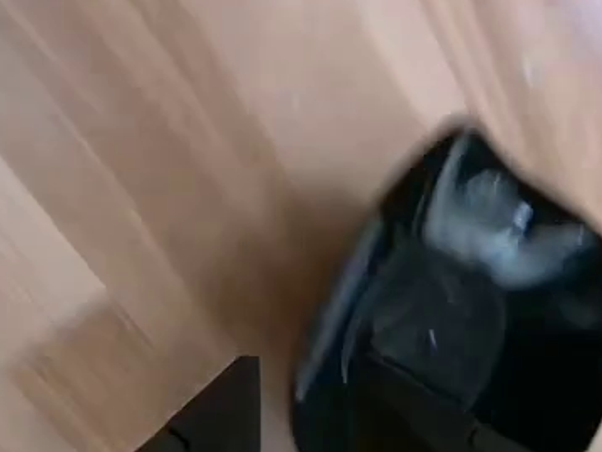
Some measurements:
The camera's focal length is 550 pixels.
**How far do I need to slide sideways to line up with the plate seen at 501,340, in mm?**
46 mm to the right

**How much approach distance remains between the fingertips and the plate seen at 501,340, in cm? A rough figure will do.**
around 2 cm

